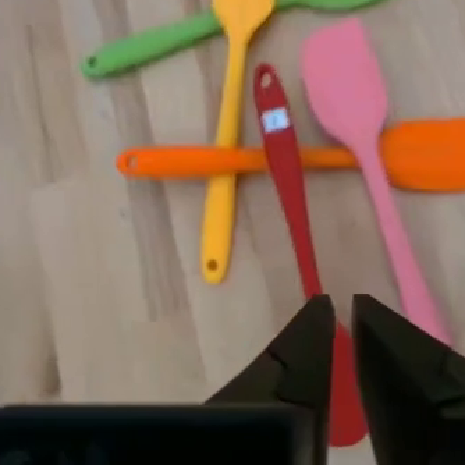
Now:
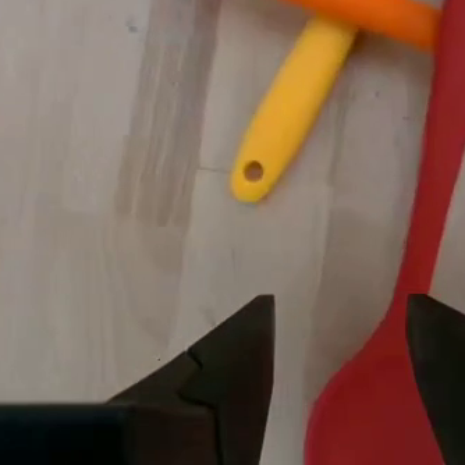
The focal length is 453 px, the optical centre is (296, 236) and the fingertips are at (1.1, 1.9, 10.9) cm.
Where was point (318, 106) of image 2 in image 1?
[232, 217]
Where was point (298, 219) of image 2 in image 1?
[247, 280]
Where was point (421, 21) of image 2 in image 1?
[261, 157]
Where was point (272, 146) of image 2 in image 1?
[217, 247]
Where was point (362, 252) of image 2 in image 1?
[289, 285]
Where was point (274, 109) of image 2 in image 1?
[210, 228]
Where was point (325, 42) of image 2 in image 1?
[222, 184]
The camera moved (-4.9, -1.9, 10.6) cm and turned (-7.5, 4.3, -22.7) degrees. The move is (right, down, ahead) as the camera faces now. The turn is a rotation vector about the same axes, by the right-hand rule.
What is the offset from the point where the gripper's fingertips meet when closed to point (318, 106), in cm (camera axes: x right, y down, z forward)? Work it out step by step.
In image 1: (232, 217)
Lens distortion: small
Corrected for the turn = (232, 217) rotated by (7.5, -4.3, 22.7) degrees = (221, 127)
Disparity in x = 221 − 318 = -97 px
Pixels from centre = 221 − 296 = -75 px
Depth = (focal length × move right − pixels from centre × move ahead) / disparity = (453 × (-4.9) − (-75) × 10.6) / (-97) = (-2219.7 − (-795)) / (-97) = -1424.7 / (-97) = 14.7 cm
Right of the camera = (x − centre x) × depth / focal length = (318 − 296) × 14.7 / 453 = 0.7 cm
Down from the camera = (y − centre y) × depth / focal length = (106 − 236) × 14.7 / 453 = -4.2 cm
From the fingertips = (right, down, depth) − fingertips = (0.7, -4.2, 14.7) − (1.1, 1.9, 10.9) = (-0.4, -6.1, 3.8) cm
Is that point where the fingertips would close? no
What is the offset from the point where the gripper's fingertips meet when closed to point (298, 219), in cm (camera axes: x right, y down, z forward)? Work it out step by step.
In image 1: (247, 280)
Lens distortion: small
Corrected for the turn = (247, 280) rotated by (7.5, -4.3, 22.7) degrees = (211, 193)
Disparity in x = 211 − 298 = -87 px
Pixels from centre = 211 − 296 = -85 px
Depth = (focal length × move right − pixels from centre × move ahead) / disparity = (453 × (-4.9) − (-85) × 10.6) / (-87) = (-2219.7 − (-901)) / (-87) = -1318.7 / (-87) = 15.2 cm
Right of the camera = (x − centre x) × depth / focal length = (298 − 296) × 15.2 / 453 = 0.1 cm
Down from the camera = (y − centre y) × depth / focal length = (219 − 236) × 15.2 / 453 = -0.6 cm
From the fingertips = (right, down, depth) − fingertips = (0.1, -0.6, 15.2) − (1.1, 1.9, 10.9) = (-1.0, -2.5, 4.3) cm
Is that point where the fingertips would close? no
